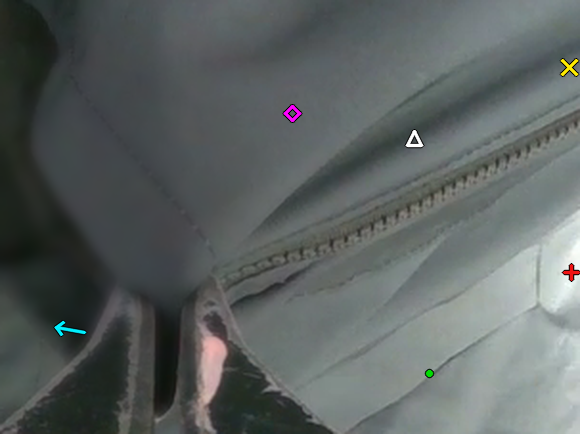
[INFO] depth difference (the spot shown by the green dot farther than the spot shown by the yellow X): 11.7 centimetres.
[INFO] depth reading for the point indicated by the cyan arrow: 23.6 centimetres.
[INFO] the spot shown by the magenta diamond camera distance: 17.1 centimetres.
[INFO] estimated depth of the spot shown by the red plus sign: 36.1 centimetres.
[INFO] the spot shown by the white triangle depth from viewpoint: 19.2 centimetres.
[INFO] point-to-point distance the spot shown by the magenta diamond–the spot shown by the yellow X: 8.6 centimetres.
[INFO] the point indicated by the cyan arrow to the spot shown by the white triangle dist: 11.7 centimetres.
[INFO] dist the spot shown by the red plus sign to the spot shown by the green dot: 7.7 centimetres.
